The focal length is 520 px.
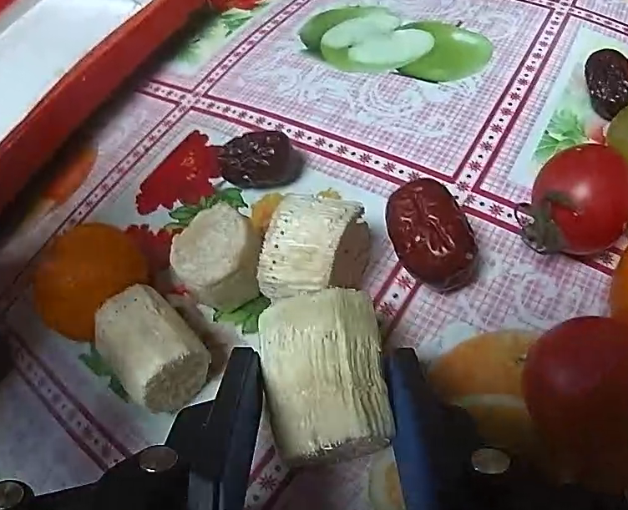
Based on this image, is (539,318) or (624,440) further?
(539,318)

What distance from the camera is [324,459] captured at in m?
0.107

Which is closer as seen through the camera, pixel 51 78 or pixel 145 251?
pixel 145 251

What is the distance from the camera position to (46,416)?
0.141 meters

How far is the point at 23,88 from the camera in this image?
249mm

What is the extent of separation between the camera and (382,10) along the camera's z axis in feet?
0.707

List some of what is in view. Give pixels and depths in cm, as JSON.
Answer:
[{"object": "pale sugarcane chunk", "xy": [326, 374], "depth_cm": 10.7}]

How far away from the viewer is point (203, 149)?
0.188 m

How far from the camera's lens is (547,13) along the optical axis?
19.4cm

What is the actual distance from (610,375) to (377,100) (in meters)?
0.128

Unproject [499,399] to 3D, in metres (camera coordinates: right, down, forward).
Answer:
(0.047, 0.037, 0.120)

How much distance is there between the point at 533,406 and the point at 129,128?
18.8 cm

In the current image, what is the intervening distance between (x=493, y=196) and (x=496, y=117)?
0.035m

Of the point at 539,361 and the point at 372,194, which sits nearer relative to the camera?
the point at 539,361

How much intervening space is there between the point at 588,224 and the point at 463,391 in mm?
53

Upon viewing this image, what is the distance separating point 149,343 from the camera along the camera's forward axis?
122 mm

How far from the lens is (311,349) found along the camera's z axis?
0.111m

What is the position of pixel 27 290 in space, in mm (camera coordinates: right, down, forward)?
(-107, 14, 170)
